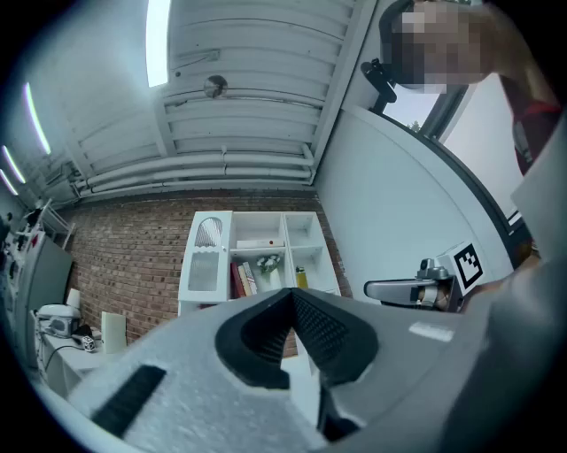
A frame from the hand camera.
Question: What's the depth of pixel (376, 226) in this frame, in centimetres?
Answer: ~91.5 centimetres.

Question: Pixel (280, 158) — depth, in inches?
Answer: ~51.2 inches.

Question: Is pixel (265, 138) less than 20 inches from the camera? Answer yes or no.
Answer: No.

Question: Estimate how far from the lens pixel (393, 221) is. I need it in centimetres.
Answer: ~77.2 centimetres.

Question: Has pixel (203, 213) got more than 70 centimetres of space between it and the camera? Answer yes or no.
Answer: Yes.

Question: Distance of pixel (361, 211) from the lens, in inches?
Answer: ~42.3 inches.

